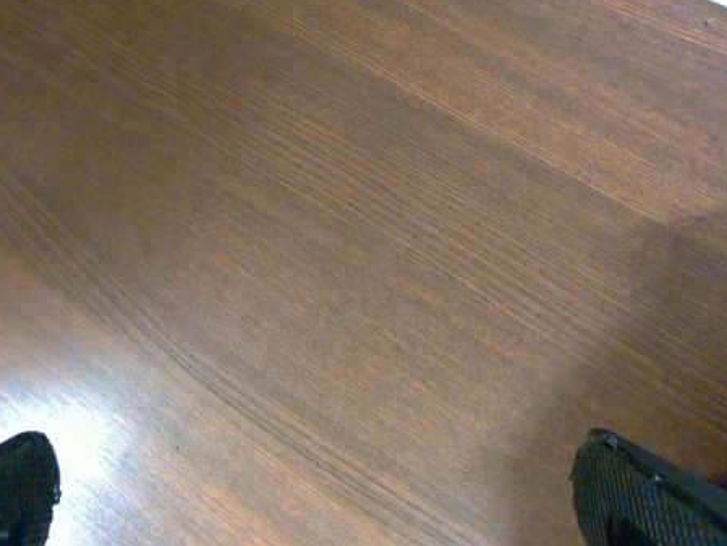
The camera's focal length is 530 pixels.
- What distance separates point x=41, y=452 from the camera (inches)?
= 3.4
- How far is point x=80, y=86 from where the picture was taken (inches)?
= 17.1
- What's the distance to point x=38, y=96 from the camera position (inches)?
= 17.3
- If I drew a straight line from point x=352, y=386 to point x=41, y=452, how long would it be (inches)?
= 11.8
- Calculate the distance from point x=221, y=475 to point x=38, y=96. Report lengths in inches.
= 14.2
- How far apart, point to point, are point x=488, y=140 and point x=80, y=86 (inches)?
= 13.5
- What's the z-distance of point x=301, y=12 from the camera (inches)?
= 16.3
